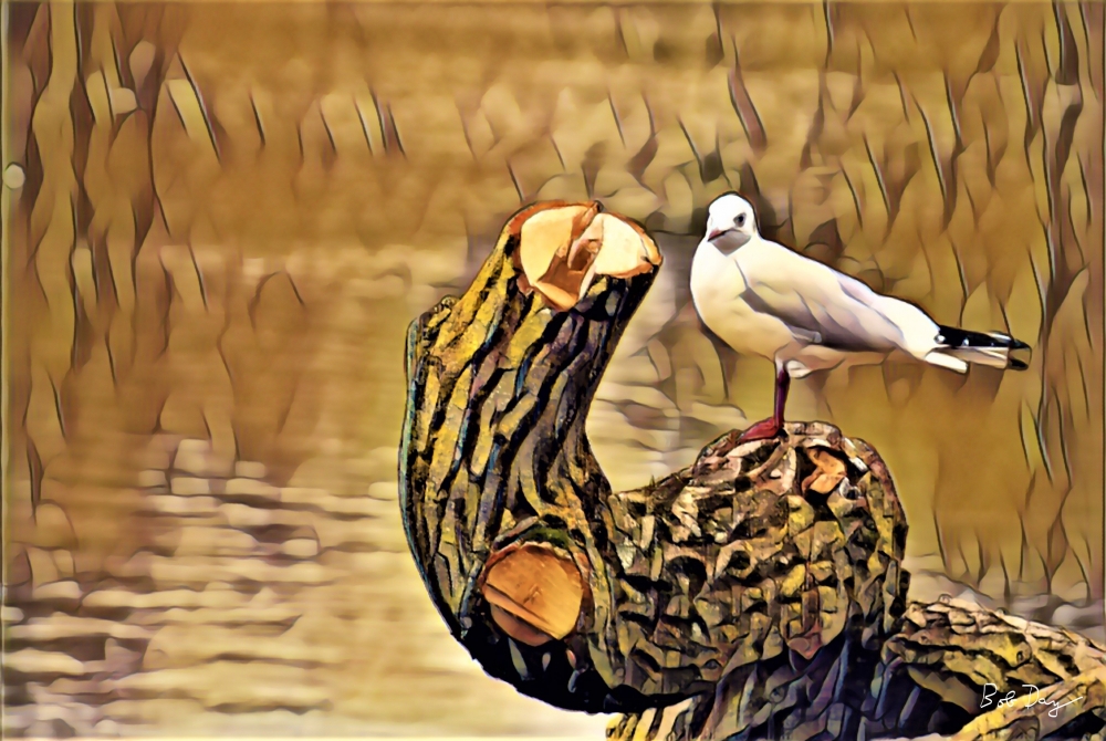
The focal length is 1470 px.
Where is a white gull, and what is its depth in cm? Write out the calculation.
Pixel: (814, 312)
Edges: (691, 269), (1023, 368)
Apparent size = sqrt((1023 - 691)^2 + (368 - 269)^2) = 346 px
True size ≈ 32.0 cm
Distance = focal length * true size / apparent size = 1470 * 32.0 / 346 = 136.0 cm
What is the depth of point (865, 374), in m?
1.39
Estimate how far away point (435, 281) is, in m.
1.39
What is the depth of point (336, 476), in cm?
138.9
